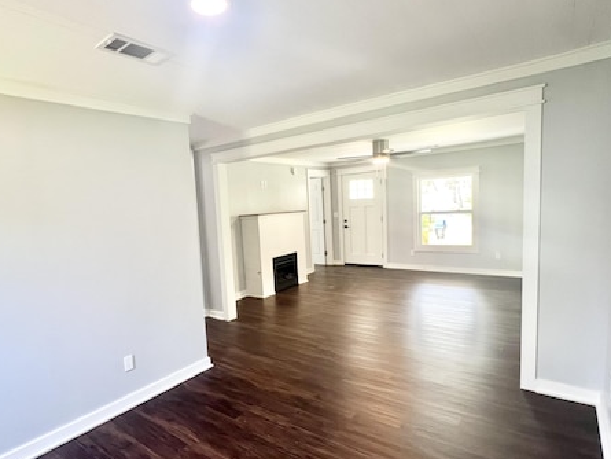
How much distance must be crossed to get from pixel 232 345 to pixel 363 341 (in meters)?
1.38

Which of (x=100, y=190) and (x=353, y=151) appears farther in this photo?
(x=353, y=151)

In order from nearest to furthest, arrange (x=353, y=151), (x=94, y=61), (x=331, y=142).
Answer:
(x=94, y=61) → (x=331, y=142) → (x=353, y=151)

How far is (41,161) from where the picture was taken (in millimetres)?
2243

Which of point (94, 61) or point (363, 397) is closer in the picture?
point (94, 61)

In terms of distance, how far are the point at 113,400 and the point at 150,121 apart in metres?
2.19

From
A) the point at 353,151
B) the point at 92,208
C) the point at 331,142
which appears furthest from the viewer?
the point at 353,151

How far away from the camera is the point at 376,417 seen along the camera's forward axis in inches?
99.8

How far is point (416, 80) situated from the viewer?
2.84m

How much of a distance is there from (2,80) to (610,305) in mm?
3924

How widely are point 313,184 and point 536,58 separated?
5766mm

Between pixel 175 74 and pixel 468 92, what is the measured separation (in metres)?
2.09

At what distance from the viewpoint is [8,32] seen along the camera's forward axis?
1.62 meters

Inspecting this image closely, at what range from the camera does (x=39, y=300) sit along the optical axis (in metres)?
2.21

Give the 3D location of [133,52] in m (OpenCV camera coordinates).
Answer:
(-0.96, -0.97, 2.00)

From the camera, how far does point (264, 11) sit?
5.59 ft

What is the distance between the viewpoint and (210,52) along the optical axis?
2.10 meters

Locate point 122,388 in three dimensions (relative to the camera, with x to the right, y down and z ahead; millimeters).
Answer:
(-1415, 1224, 2666)

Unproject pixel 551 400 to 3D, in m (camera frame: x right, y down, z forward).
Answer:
(1.70, 1.21, 2.74)

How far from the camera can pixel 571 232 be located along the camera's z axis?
266 cm

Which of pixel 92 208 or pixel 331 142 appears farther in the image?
pixel 331 142

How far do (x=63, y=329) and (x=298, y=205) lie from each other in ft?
17.9

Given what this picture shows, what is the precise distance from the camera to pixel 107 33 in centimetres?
177
